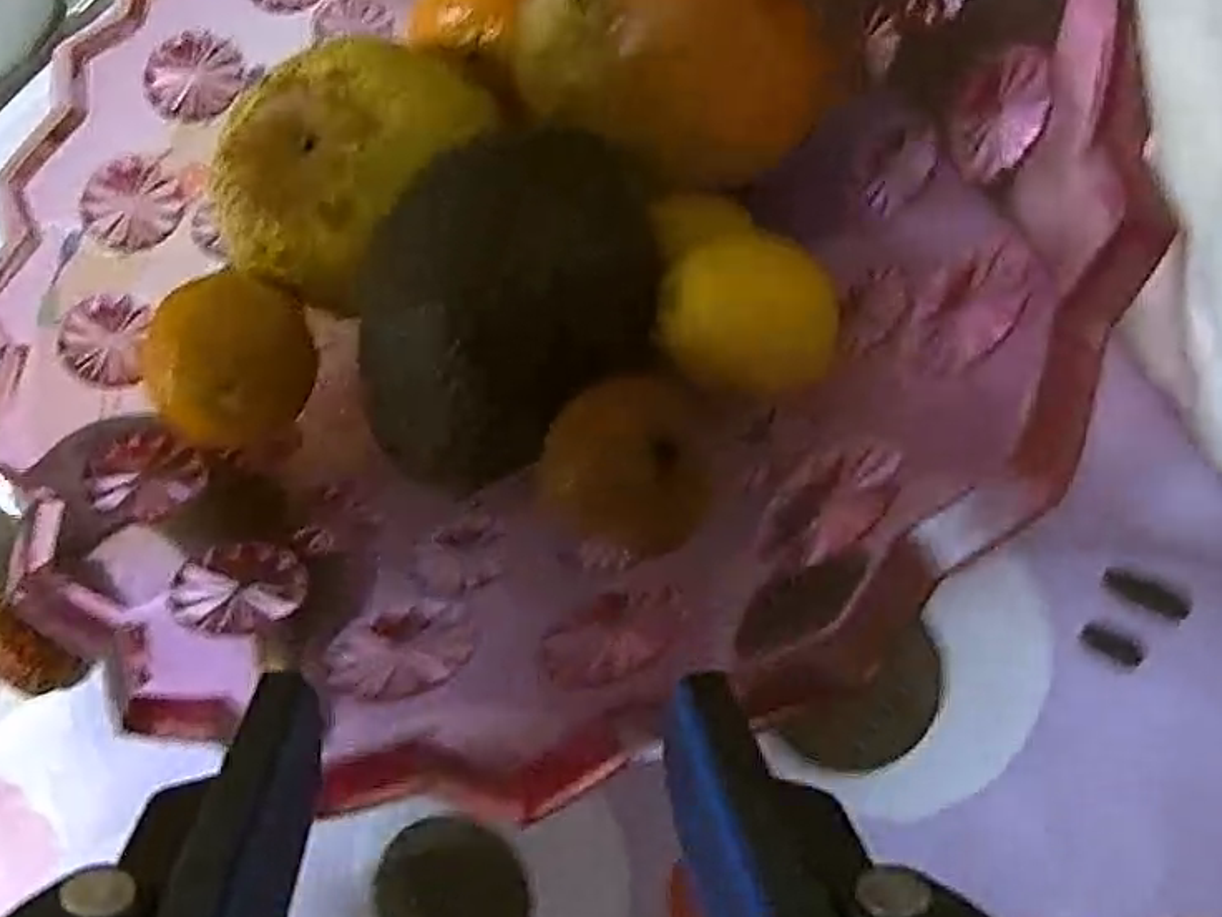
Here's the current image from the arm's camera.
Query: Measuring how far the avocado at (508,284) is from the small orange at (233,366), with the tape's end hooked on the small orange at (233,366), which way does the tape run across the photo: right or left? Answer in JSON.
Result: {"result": "right"}
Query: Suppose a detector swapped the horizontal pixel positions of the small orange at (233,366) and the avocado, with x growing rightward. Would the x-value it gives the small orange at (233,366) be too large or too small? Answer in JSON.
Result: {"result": "too large"}
